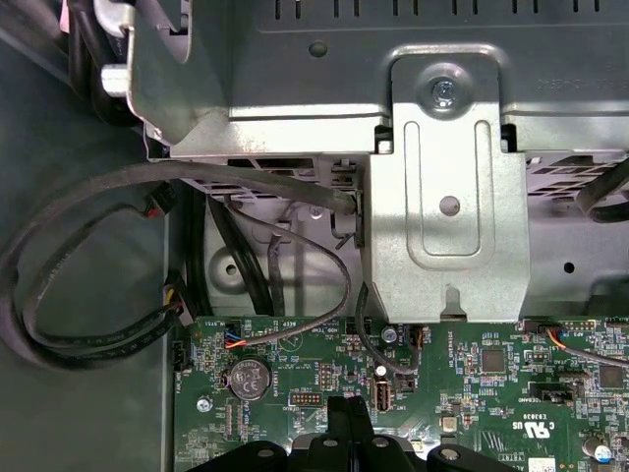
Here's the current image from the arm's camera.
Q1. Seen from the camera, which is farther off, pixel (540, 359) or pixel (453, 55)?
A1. My answer is pixel (540, 359).

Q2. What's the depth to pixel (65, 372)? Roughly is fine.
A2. 11 centimetres, roughly.

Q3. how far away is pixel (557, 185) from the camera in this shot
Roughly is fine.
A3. 18 centimetres or so.

